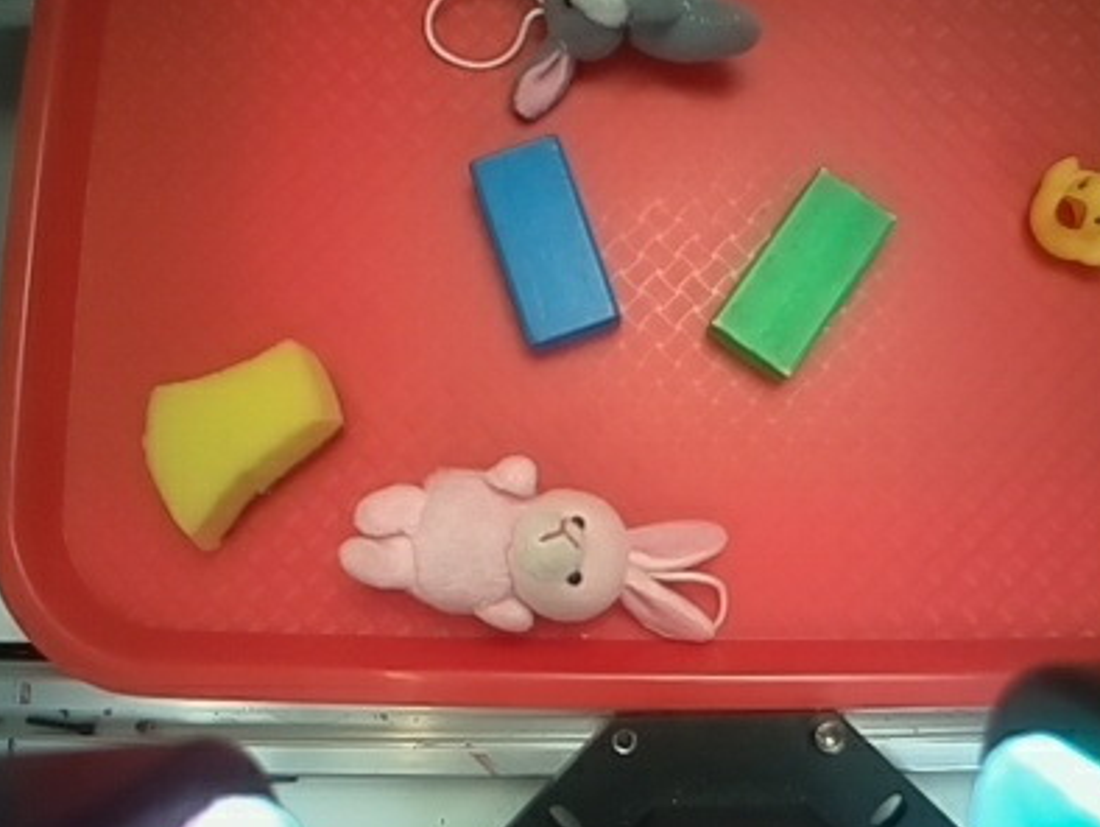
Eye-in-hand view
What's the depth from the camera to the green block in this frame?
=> 11.1 inches
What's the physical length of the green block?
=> 2.4 inches
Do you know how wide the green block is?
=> 1.1 inches
